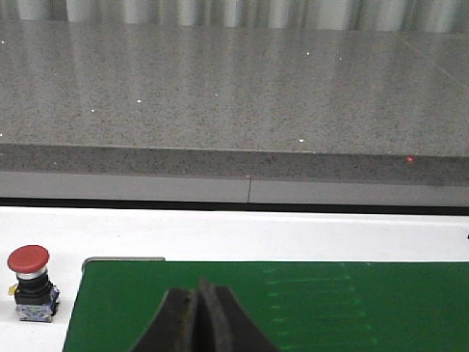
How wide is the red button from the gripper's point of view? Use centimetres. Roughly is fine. ~4cm
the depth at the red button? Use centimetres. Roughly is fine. ~45cm
